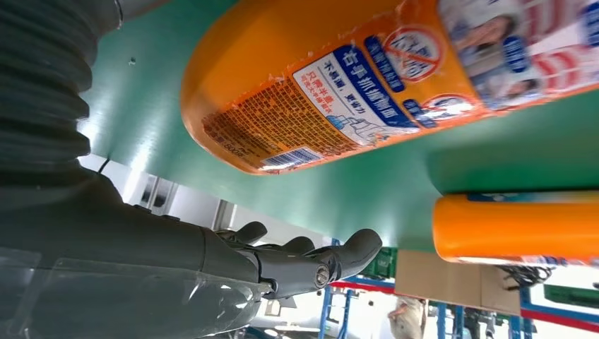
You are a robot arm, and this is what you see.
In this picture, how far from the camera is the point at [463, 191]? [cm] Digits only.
31.9
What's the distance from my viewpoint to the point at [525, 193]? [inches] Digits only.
11.3
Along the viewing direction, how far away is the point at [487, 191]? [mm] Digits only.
310
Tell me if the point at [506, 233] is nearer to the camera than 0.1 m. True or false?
false
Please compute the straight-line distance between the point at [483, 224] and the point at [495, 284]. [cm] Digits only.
45.2
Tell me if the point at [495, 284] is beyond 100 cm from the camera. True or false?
false
